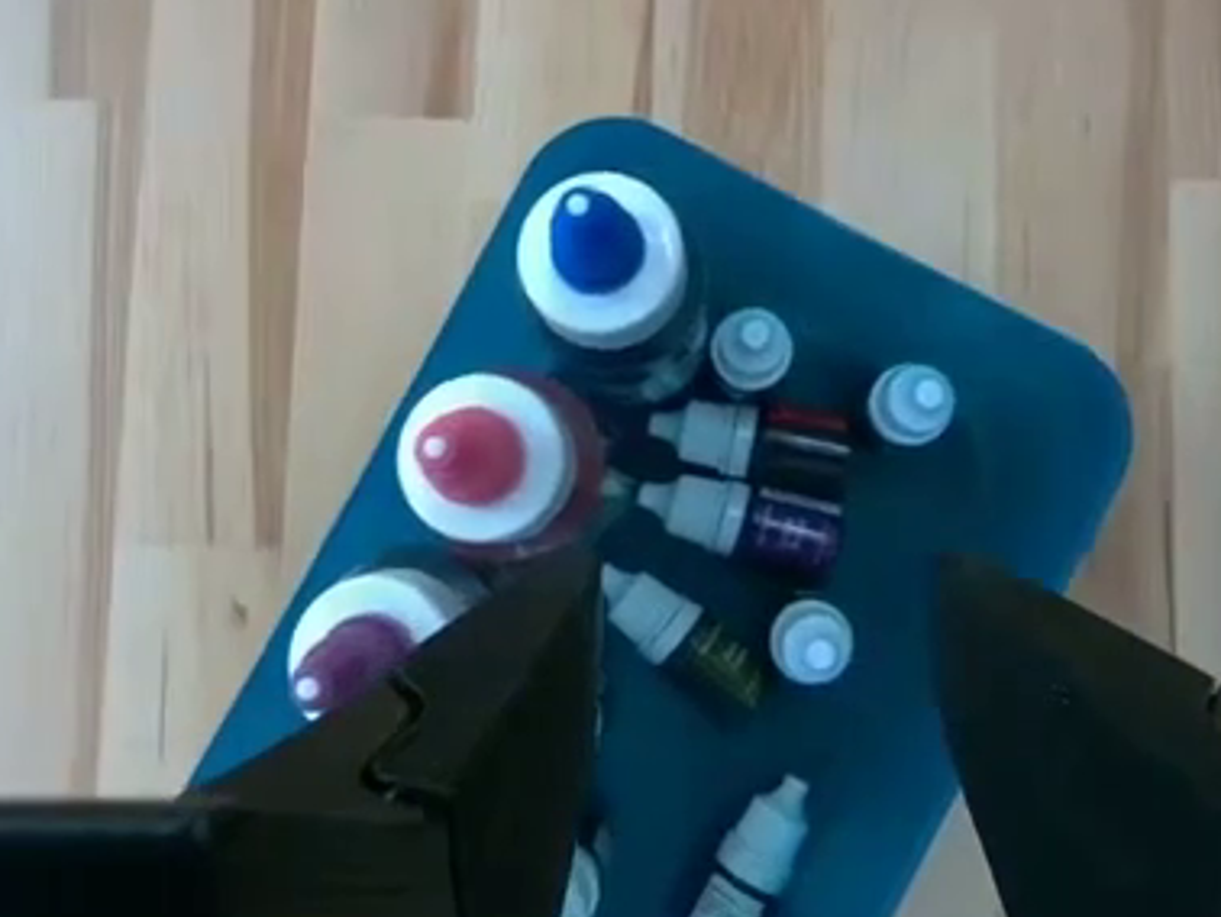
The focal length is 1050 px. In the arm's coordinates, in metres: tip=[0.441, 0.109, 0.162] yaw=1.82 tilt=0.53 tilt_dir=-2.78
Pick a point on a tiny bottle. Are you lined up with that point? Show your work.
Tiny bottle: pixel (612, 285)
Going straight down, the gripper lands at: (777, 607)
Offset right in the image ≈ -0.025 m
Offset up in the image ≈ 0.050 m
Image right, in the arm's axes = (cos(yaw), sin(yaw)) = (cos(1.82), sin(1.82)) = (-0.247, 0.969)
Image up, in the arm's axes = (-sin(yaw), cos(yaw)) = (-0.969, -0.247)
Move = offset right × image right + offset up × image up = -0.025 × (-0.247, 0.969) + 0.050 × (-0.969, -0.247) = (-0.042, -0.037) m
Goal = tip + move = (0.441, 0.109) + (-0.042, -0.037) = (0.399, 0.072) m
Distance to move = √((-0.042)² + (-0.037)²) = 0.056 m
Lined up (within 0.02 m)? 0.056 ≥ 0.02, so no
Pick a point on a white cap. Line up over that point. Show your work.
White cap: pixel (915, 392)
Going straight down, the gripper lands at: (777, 607)
Offset right in the image ≈ 0.029 m
Offset up in the image ≈ 0.043 m
Image right, in the arm's axes = (cos(yaw), sin(yaw)) = (cos(1.82), sin(1.82)) = (-0.247, 0.969)
Image up, in the arm's axes = (-sin(yaw), cos(yaw)) = (-0.969, -0.247)
Move = offset right × image right + offset up × image up = 0.029 × (-0.247, 0.969) + 0.043 × (-0.969, -0.247) = (-0.049, 0.017) m
Goal = tip + move = (0.441, 0.109) + (-0.049, 0.017) = (0.392, 0.126) m
Distance to move = √((-0.049)² + 0.017²) = 0.052 m
Lined up already (within 0.02 m)? 0.052 ≥ 0.02, so no
